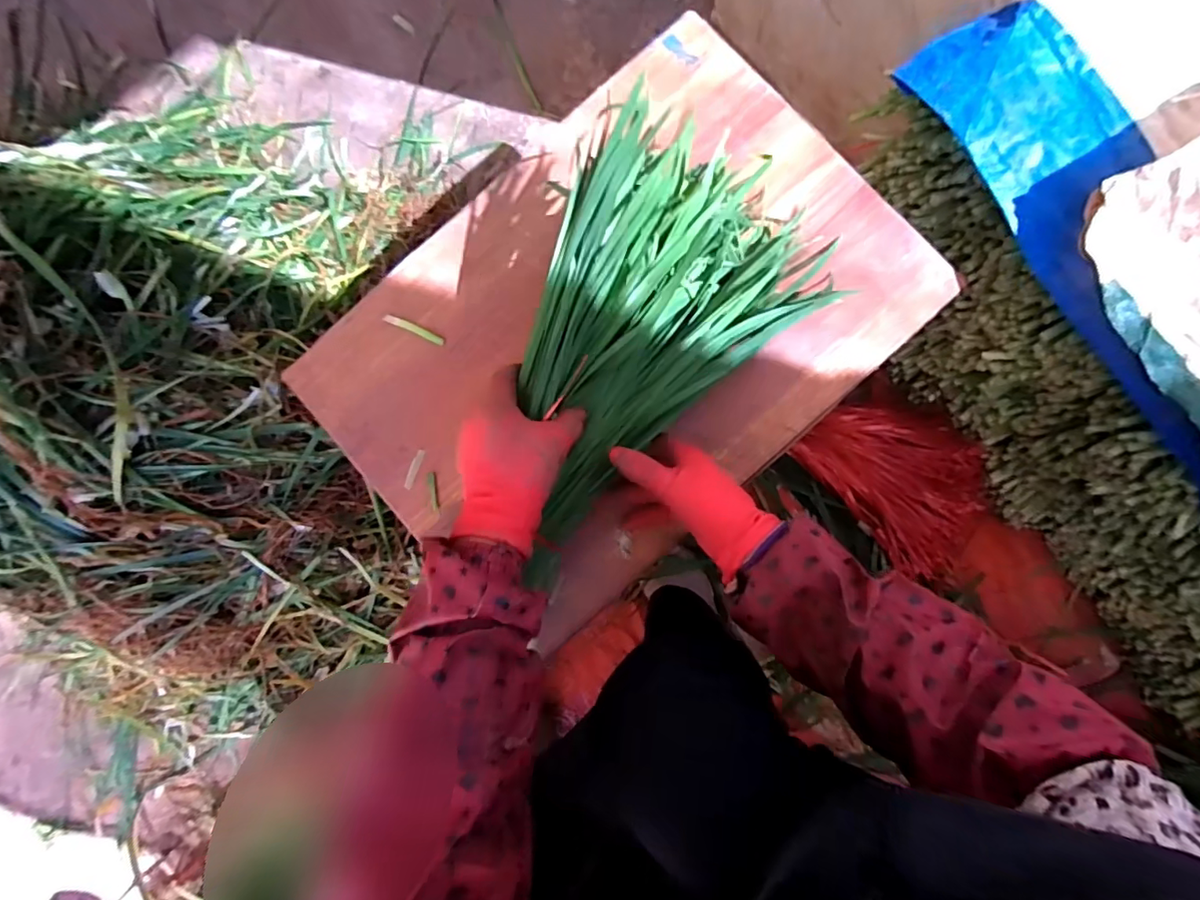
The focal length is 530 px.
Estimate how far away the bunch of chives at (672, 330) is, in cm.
43.5
